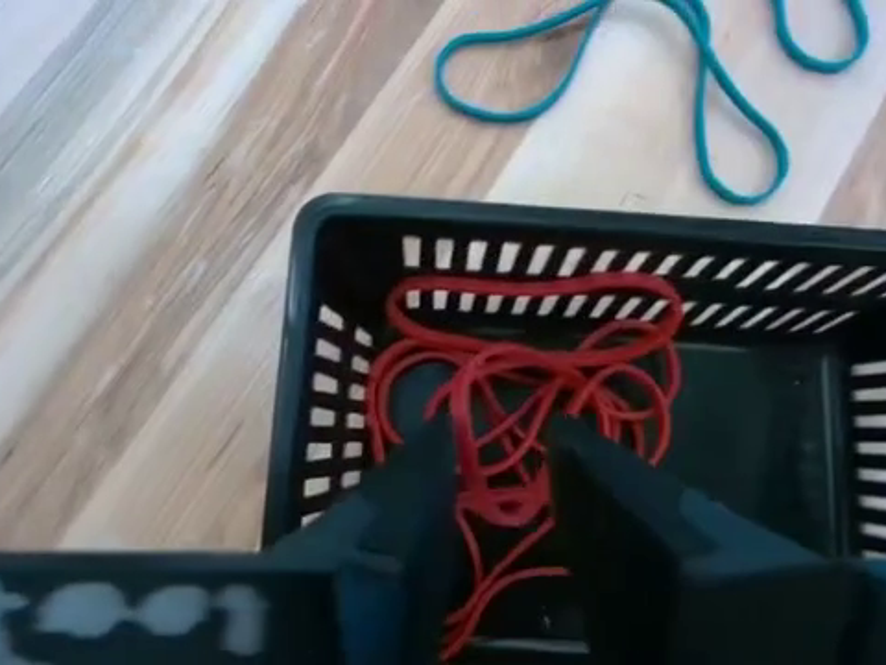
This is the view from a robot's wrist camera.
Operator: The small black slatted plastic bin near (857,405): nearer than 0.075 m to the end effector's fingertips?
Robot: no
